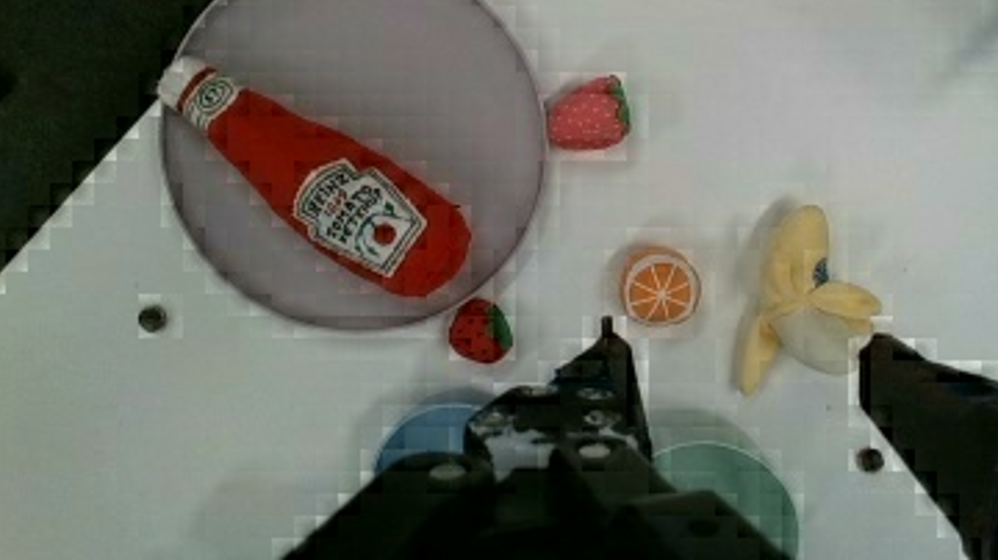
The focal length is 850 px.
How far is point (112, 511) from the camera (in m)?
0.567
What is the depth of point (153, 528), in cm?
56.7
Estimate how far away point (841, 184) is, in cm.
55.4
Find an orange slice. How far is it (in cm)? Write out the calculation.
Position in the image: (666, 303)
Edge pixels: (622, 286), (699, 286)
Apparent size = 699 - 622 = 77 px
True size ≈ 5.0 cm
Distance = focal length · true size / apparent size = 850 · 5.0 / 77 = 55.2 cm
